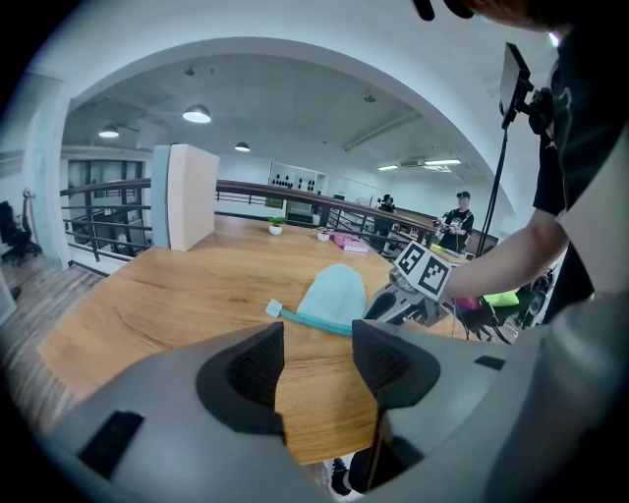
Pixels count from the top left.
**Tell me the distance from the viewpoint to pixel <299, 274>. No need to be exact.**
The z-distance from the camera to pixel <299, 274> is 43cm.

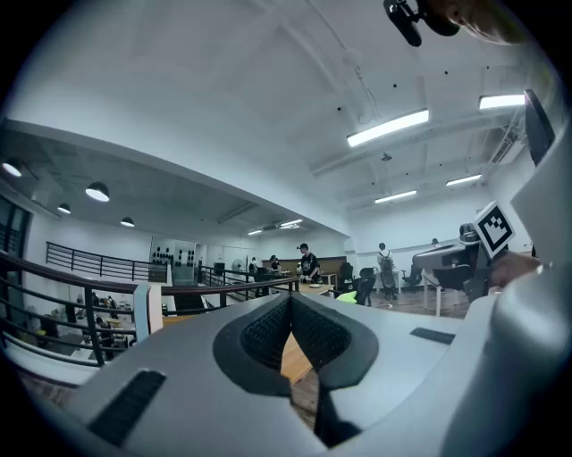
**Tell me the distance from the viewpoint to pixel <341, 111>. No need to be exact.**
The z-distance from the camera to pixel <341, 111> is 174cm.

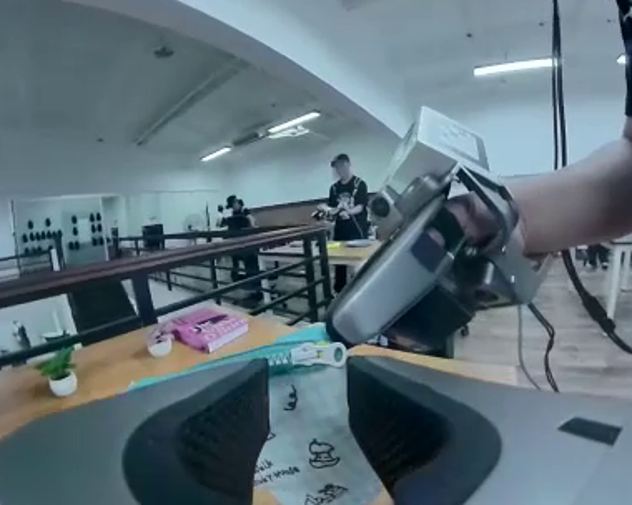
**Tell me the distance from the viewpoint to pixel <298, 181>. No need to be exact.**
The z-distance from the camera to pixel <298, 181> is 521cm.

